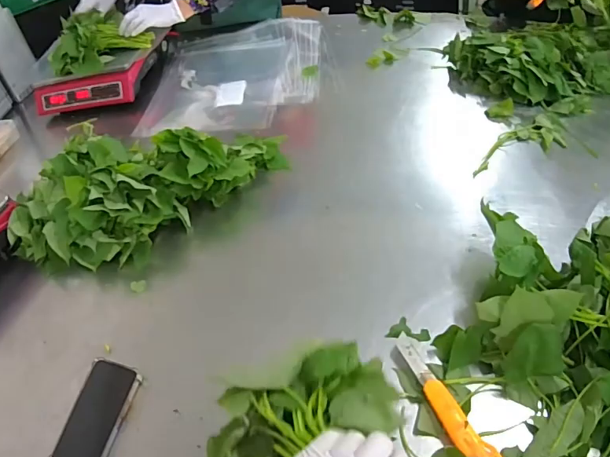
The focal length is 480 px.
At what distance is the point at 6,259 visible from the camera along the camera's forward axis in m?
0.77

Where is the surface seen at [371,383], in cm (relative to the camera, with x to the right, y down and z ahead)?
(6.2, 14.1, 42.5)

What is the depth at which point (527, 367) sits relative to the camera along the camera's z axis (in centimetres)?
50.1

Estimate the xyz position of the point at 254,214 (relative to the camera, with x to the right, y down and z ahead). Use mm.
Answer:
(-87, -24, 837)

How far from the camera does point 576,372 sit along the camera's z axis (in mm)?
512

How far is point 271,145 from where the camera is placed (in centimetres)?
84.7

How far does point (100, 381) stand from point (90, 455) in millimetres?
101

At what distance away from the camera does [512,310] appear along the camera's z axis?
0.50 m

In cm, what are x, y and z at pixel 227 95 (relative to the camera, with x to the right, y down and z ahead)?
(-16.6, -29.8, 103.0)

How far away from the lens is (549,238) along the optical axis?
680 mm

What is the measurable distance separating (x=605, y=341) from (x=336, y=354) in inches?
13.53

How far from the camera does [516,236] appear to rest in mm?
570

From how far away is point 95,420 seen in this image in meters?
0.54

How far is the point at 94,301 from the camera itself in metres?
0.70
